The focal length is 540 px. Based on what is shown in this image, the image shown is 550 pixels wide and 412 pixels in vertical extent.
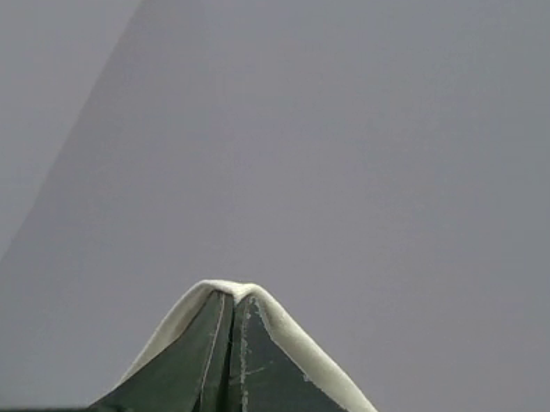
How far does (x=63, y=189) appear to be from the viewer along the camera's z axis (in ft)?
2.71

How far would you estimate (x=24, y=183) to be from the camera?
2.492 ft

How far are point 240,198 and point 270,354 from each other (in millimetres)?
720

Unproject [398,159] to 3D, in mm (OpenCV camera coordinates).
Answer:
(178, -67, 785)

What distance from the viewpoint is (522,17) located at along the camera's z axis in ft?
2.40

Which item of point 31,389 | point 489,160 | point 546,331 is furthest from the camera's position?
point 31,389

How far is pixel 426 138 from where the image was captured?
2.547 feet

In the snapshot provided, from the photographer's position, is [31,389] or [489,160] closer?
[489,160]

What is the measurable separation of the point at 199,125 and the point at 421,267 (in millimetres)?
391

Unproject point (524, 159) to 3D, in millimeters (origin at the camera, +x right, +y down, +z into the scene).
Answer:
(354, -66, 774)

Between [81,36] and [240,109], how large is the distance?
23.5 cm

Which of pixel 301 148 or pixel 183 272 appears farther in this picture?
pixel 183 272

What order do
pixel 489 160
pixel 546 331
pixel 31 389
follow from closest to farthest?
pixel 489 160 → pixel 546 331 → pixel 31 389

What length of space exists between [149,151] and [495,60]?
19.90 inches

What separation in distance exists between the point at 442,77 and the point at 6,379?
2.769 ft

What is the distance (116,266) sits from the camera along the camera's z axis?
848 mm

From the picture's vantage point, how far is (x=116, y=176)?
81.6 cm

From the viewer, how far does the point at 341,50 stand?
75.9 cm

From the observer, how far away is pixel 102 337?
87.4 cm

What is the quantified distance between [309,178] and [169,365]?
2.347 feet

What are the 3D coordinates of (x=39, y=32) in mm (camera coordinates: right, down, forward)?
(-249, -183, 567)

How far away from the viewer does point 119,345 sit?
2.876ft

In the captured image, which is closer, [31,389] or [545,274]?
[545,274]
